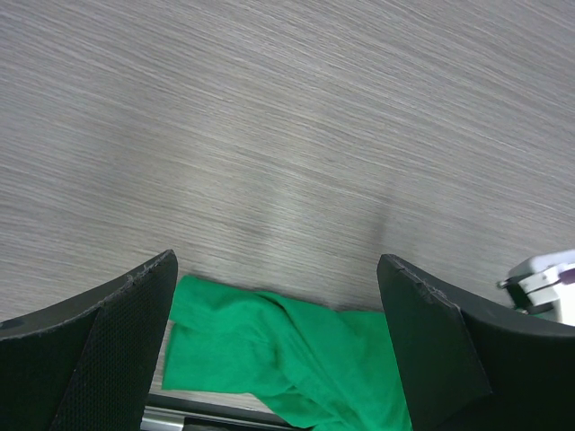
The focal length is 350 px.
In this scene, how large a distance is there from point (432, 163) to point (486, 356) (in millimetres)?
326

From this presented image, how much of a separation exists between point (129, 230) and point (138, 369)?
8.40 inches

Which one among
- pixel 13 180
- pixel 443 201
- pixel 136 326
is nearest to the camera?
pixel 136 326

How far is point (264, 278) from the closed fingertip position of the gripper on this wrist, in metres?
0.182

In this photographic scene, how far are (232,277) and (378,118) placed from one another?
0.694 feet

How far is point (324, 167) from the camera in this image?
339 mm

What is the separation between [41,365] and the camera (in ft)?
0.210

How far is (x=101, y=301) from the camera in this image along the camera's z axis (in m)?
0.091

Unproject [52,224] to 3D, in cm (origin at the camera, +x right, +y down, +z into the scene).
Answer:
(-19.2, 0.5, 28.4)

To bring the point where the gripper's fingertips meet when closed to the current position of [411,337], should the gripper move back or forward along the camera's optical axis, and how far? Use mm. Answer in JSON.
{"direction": "back", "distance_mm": 37}

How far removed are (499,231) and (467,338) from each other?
0.364 m

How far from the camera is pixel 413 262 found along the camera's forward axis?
14.26 inches

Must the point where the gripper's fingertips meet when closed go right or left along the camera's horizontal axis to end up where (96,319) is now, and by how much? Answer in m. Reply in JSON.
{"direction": "left", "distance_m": 0.042}

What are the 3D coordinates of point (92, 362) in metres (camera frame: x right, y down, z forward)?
(-0.046, 0.034, 0.081)

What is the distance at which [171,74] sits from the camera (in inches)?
12.02

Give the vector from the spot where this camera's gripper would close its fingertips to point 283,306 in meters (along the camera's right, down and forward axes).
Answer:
(-0.001, 0.059, 0.158)

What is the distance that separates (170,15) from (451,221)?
1.105 ft

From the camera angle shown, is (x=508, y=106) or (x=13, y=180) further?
(x=508, y=106)

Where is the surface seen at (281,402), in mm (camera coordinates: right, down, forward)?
(-6, 170, 322)

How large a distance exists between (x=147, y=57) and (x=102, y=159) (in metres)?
0.095

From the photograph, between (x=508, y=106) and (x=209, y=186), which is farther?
(x=508, y=106)

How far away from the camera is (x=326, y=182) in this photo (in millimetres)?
339

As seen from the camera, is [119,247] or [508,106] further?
[508,106]

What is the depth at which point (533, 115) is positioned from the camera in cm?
39.8

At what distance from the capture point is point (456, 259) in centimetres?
37.4

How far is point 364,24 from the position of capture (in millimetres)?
348

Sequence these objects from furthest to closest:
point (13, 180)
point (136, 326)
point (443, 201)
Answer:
point (443, 201) > point (13, 180) > point (136, 326)
